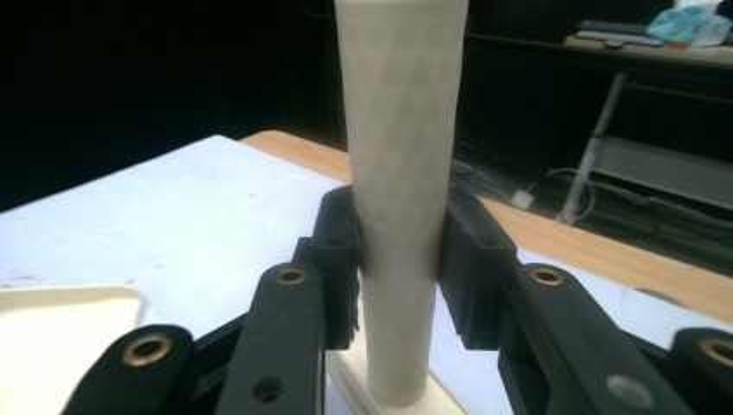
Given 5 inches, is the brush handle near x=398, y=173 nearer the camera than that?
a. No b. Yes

b.

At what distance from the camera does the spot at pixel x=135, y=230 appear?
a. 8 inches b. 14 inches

b.

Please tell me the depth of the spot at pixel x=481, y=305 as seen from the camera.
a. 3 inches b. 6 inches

a.

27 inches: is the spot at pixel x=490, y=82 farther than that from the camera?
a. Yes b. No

a.

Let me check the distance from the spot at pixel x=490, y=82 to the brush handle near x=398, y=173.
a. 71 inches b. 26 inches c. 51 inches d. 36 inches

a.

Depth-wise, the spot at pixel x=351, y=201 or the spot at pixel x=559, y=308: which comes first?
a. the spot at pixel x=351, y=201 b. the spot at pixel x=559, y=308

b.

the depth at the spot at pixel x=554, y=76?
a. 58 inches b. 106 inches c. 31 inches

a.

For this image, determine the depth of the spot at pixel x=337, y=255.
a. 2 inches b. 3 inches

b.

